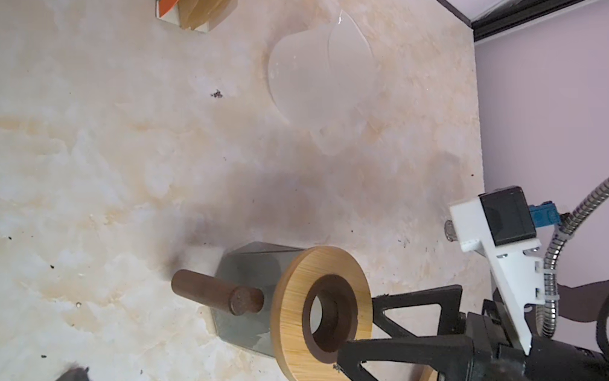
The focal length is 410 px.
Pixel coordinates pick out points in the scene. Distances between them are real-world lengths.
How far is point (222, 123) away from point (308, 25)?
0.18m

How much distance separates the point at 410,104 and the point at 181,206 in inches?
15.98

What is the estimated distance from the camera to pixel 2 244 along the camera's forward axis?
263mm

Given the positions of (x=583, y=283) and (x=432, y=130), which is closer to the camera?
(x=432, y=130)

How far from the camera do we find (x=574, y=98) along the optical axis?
0.73m

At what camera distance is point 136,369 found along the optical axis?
1.041 feet

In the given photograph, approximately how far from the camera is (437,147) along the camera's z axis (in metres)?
0.67

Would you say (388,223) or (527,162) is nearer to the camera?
(388,223)

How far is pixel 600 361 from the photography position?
0.26 metres

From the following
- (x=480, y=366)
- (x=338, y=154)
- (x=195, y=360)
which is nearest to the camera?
(x=480, y=366)

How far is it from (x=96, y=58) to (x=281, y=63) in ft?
0.59

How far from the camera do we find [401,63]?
620 mm

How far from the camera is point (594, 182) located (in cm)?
70.4

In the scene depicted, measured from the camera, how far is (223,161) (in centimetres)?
38.7

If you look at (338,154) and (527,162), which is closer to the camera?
(338,154)

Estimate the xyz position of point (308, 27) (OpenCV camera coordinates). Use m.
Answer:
(0.005, -0.190, 0.490)

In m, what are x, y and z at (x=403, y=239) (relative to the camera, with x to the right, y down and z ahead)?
(0.137, 0.061, 0.577)

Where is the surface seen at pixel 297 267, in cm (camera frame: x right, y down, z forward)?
(-0.6, 5.1, 29.7)

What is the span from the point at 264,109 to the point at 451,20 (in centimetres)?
50.5

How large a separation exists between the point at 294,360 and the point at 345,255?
3.37 inches

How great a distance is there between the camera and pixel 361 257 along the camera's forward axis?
513mm

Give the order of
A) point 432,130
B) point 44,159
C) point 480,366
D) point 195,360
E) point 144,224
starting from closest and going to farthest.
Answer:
point 480,366 < point 44,159 < point 144,224 < point 195,360 < point 432,130

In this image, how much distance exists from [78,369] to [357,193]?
1.129 ft
